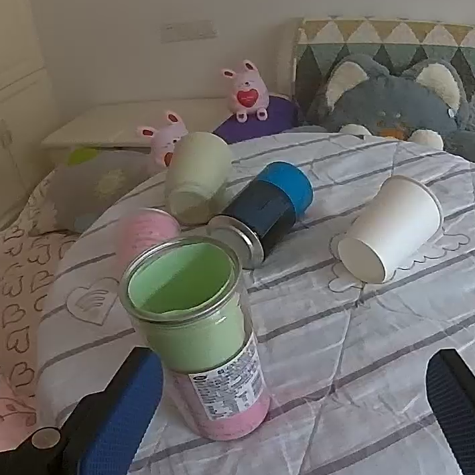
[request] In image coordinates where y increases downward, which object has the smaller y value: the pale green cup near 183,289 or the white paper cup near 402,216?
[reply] the white paper cup
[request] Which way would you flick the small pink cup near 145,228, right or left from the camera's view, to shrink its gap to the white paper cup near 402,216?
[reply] right
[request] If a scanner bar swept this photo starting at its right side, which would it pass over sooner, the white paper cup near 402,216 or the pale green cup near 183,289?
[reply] the white paper cup
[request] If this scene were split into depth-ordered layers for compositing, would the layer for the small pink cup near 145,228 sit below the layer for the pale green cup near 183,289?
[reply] yes
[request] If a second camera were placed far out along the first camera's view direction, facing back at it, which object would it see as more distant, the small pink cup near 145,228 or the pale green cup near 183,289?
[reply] the pale green cup
